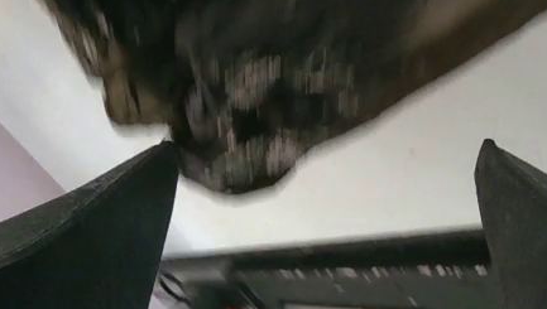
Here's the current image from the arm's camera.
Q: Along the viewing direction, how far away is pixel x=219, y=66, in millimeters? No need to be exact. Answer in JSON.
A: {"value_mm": 140}
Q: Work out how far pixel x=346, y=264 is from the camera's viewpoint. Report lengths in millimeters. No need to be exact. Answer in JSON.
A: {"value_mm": 434}
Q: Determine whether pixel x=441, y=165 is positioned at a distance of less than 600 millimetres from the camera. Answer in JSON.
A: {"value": true}
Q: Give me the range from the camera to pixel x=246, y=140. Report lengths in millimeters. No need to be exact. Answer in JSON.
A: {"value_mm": 152}
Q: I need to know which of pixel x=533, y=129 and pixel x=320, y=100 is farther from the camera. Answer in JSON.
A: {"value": "pixel x=533, y=129"}
